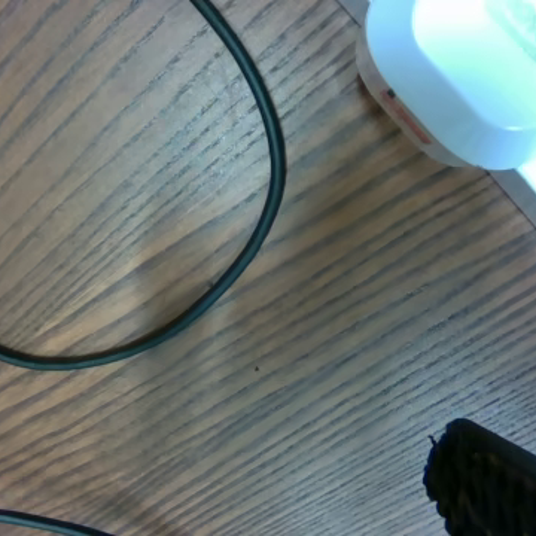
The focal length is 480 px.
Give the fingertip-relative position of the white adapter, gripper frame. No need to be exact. 6 cm right, 6 cm up and 3 cm forward in the gripper frame.
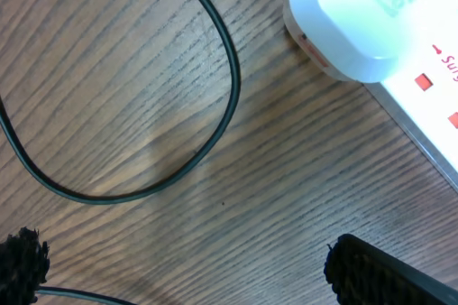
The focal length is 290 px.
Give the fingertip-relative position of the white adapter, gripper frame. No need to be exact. 6 cm right, 6 cm up and 3 cm forward in the gripper frame.
